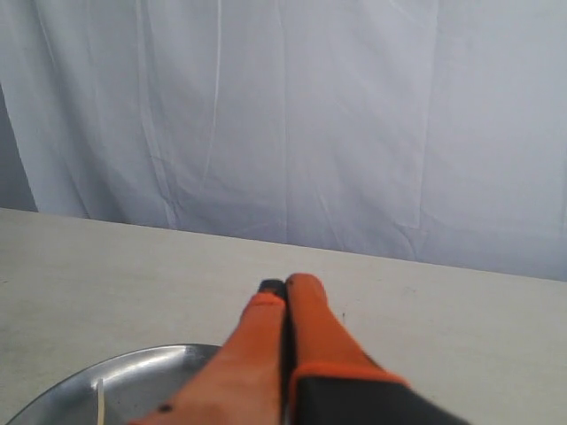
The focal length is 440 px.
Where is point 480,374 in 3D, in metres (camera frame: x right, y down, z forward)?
(0.197, 0.178, 0.436)

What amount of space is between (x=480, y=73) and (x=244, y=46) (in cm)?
38.4

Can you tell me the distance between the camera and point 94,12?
828 mm

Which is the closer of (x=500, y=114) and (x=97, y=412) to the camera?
(x=97, y=412)

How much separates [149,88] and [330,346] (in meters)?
0.834

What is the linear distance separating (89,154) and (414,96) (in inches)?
26.00

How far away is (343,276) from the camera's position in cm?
61.0

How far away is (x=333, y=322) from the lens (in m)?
0.092

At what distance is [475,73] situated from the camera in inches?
25.98

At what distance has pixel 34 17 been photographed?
2.886ft

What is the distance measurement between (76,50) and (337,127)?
0.537m

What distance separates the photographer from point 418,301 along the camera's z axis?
21.90 inches

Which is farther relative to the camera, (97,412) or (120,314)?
(120,314)

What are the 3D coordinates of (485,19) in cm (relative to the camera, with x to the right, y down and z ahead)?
(29.3, -25.1, 63.6)

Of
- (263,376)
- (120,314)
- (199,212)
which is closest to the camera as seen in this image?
(263,376)

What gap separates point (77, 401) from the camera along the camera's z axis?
0.385m

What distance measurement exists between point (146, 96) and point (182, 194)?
201 millimetres

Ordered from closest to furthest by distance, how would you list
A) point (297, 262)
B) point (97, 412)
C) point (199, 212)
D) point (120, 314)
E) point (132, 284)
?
point (97, 412), point (120, 314), point (132, 284), point (297, 262), point (199, 212)

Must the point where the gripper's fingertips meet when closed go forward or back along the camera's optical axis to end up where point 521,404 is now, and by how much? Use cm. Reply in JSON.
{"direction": "forward", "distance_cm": 27.9}

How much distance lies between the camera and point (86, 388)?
39.6cm

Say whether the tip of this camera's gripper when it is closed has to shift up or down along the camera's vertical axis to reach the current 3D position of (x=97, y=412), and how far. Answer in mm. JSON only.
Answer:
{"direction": "down", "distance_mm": 154}

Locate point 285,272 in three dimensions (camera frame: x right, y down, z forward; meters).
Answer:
(0.005, 0.111, 0.618)

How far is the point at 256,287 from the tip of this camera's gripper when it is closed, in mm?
468

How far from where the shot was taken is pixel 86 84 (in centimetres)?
88.1

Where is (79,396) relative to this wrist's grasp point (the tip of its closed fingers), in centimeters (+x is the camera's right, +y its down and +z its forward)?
(-18.0, 14.5, 26.9)

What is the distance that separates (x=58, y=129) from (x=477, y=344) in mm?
878

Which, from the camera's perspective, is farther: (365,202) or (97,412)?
(365,202)
